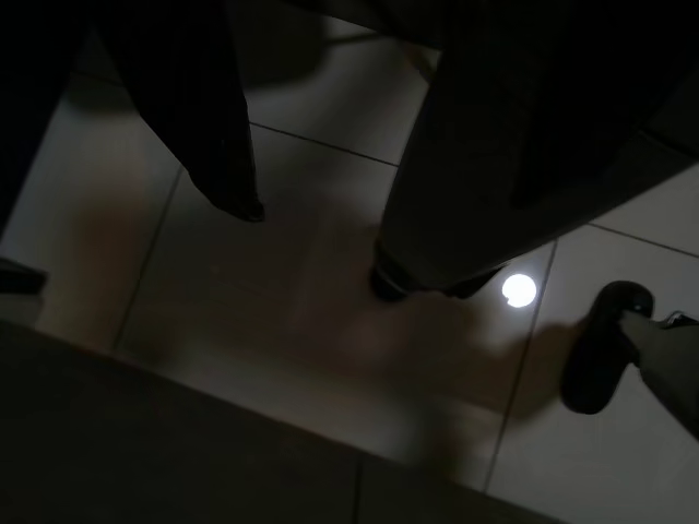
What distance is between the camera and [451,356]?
585 millimetres

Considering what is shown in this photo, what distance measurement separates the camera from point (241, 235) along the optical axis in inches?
24.39

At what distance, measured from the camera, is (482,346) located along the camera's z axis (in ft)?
1.91

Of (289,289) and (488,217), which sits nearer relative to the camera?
(488,217)

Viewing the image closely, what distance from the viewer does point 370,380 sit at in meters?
0.59

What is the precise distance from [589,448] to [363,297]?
0.36 meters

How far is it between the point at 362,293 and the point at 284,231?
0.14 metres

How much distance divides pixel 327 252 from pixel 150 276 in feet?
0.85

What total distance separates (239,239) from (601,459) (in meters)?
0.57

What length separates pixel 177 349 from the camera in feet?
2.00

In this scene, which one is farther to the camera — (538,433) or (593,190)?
(538,433)

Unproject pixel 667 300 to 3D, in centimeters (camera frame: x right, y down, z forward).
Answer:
(42.8, 4.0, 57.6)

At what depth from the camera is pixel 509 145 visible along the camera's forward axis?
0.13 meters

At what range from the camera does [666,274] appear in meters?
0.58

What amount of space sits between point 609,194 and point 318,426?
512 mm

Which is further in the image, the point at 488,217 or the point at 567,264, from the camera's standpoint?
the point at 567,264

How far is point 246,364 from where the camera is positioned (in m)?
0.60

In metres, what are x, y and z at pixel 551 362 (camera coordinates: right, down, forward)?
(0.271, 0.124, 0.580)

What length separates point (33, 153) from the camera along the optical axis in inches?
24.84

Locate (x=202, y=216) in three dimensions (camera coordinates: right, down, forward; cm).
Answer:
(-21.2, -7.8, 62.6)

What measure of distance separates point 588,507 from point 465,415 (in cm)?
19.3
